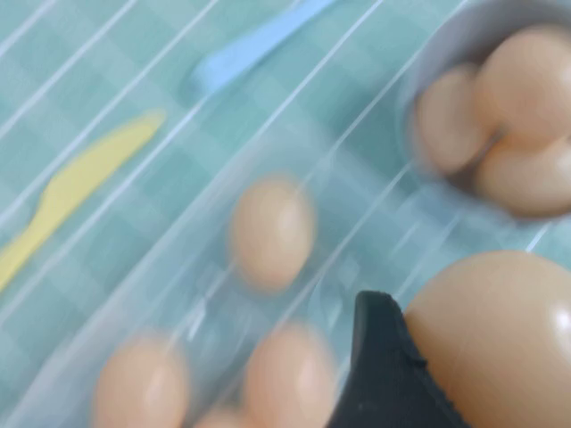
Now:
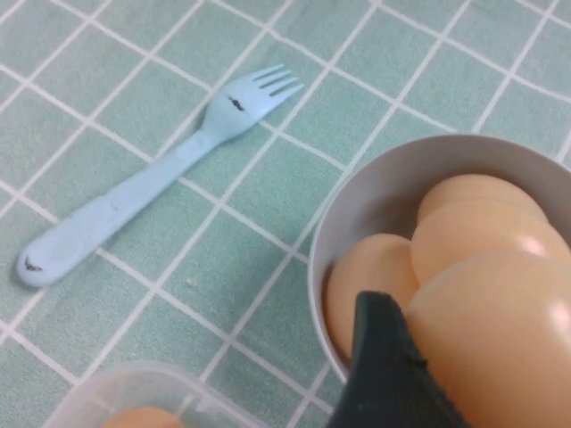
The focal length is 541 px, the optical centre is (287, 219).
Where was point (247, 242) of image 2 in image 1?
[351, 81]
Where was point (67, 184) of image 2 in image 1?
[217, 28]
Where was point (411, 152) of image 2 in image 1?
[491, 11]
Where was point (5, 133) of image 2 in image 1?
out of view
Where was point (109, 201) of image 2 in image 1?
[251, 41]
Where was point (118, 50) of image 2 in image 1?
out of view
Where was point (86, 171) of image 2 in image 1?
[231, 20]
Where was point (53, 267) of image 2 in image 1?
[212, 85]
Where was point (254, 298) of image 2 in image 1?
[354, 121]
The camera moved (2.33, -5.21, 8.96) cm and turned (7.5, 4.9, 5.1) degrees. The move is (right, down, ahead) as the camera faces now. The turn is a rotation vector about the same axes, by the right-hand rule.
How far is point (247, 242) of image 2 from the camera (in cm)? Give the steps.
In image 1: (351, 81)
Lens distortion: small
Without the rotation = (351, 81) rotated by (-7.5, -4.9, -5.1) degrees = (294, 152)
Shift in y = 152 − 242 = -90 px
Pixels from centre = 152 − 219 = -67 px
Depth = (focal length × move down − pixels from centre × move ahead) ÷ shift = (541 × (-5.21) − (-67) × 8.96) ÷ (-90) = (-2818.61 − (-600.32)) ÷ (-90) = -2218.29 ÷ (-90) = 24.6 cm
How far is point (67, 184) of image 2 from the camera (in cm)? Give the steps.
In image 1: (217, 28)
Lens distortion: small
Without the rotation = (217, 28) rotated by (-7.5, -4.9, -5.1) degrees = (159, 111)
Shift in x = 159 − 67 = 92 px
Pixels from centre = 159 − 287 = -128 px
Depth = (focal length × move right − pixels from centre × move ahead) ÷ shift = (541 × 2.33 − (-128) × 8.96) ÷ 92 = (1260.53 − (-1146.88)) ÷ 92 = 2407.41 ÷ 92 = 26.2 cm
